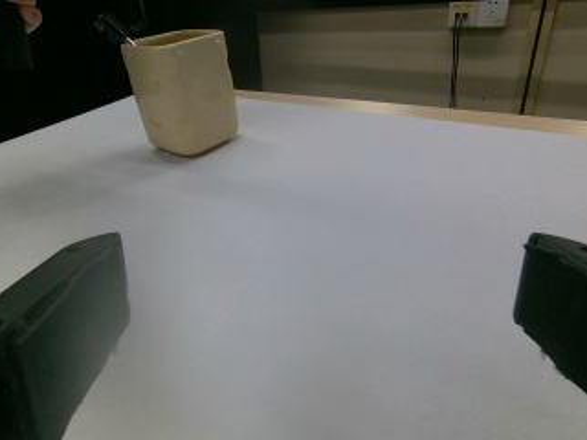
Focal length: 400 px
Prompt: From this vantage point, how far off is the spot at pixel (488,208)?
a: 528 mm b: 276 mm c: 1010 mm
Response: b

Prompt: How big is the depth gap between the spot at pixel (340,336) and the spot at pixel (101,303)?
a: 209 mm b: 121 mm c: 70 mm
Response: b

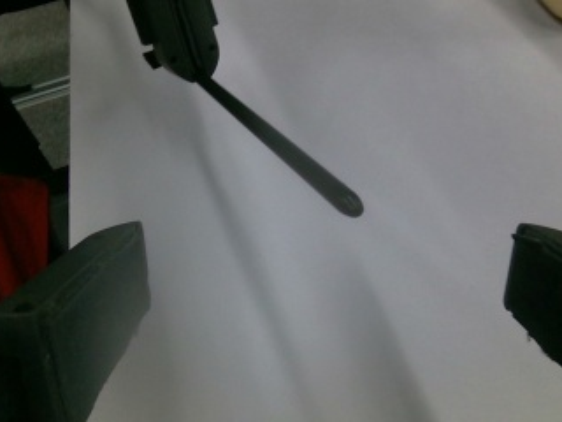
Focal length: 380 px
Prompt: From this vantage point, how far off is the spot at pixel (534,143)?
a: 200 mm b: 138 mm
Response: a

Prompt: How big is the depth gap between the spot at pixel (417,171) and the spot at pixel (32,326)?
a: 144 mm b: 90 mm
Response: a

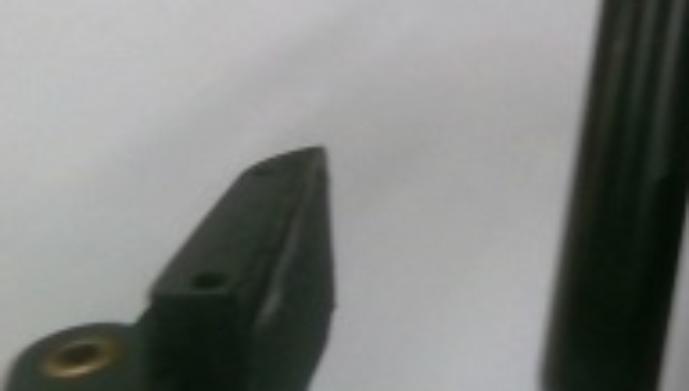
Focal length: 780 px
Prompt: From this vantage point, how far off is the spot at pixel (633,84)?
a: 97 mm b: 148 mm
Response: a

Prompt: How big is the depth gap between the spot at pixel (461,188) and the spot at pixel (644,202)?
a: 939 mm b: 319 mm c: 186 mm d: 547 mm
Response: c

